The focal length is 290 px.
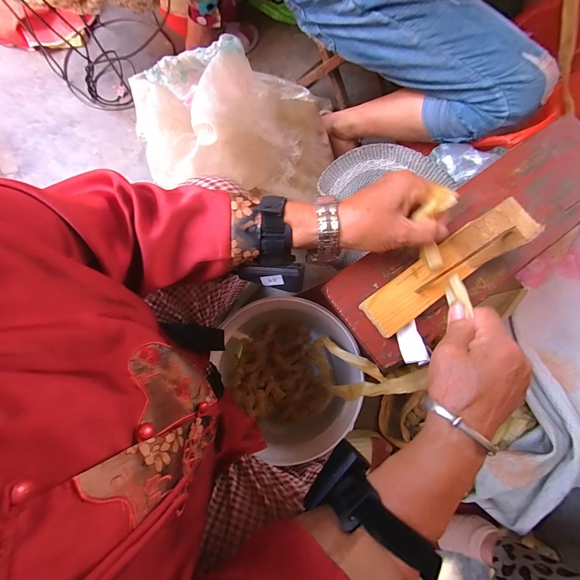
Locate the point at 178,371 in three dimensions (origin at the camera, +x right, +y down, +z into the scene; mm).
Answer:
(-111, 80, 287)

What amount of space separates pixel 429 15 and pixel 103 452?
0.668 metres

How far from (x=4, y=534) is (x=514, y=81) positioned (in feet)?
2.324

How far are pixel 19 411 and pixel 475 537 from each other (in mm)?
728

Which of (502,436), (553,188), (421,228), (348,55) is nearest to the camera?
(421,228)

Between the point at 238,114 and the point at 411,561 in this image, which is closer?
the point at 411,561

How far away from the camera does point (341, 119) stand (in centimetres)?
68.1

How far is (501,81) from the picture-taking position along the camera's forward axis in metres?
0.444

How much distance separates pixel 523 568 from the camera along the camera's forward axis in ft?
1.434

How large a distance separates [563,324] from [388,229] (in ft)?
1.924

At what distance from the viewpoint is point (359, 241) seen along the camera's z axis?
0.259 meters

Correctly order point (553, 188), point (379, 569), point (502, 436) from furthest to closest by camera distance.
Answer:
point (502, 436), point (553, 188), point (379, 569)

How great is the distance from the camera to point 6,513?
13.9cm

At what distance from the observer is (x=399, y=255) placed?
33.8 centimetres

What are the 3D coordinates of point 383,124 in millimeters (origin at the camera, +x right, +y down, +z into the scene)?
(199, -352, 615)

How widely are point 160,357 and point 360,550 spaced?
0.220 metres

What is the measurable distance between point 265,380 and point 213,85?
0.541 meters

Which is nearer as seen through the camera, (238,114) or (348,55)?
(238,114)

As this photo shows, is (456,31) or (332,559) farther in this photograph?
(456,31)

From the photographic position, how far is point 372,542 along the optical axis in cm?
20.4

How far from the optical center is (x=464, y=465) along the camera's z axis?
213mm

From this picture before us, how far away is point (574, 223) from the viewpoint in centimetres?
33.6

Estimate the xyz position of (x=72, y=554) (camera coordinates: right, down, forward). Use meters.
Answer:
(-0.112, 0.136, 0.149)
